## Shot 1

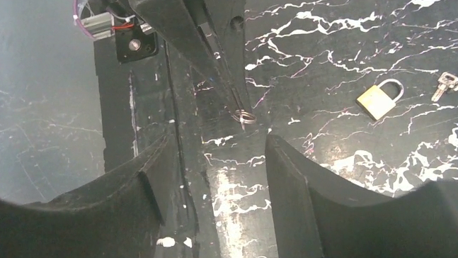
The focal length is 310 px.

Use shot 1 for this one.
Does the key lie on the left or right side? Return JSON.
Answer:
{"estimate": "right"}
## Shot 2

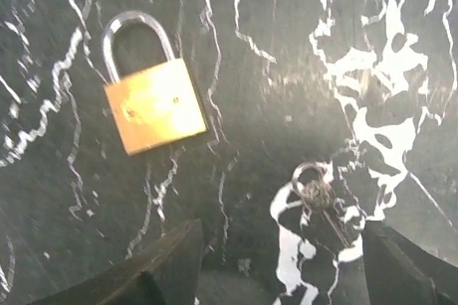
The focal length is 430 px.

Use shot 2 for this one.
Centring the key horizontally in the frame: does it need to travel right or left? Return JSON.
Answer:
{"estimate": "left"}
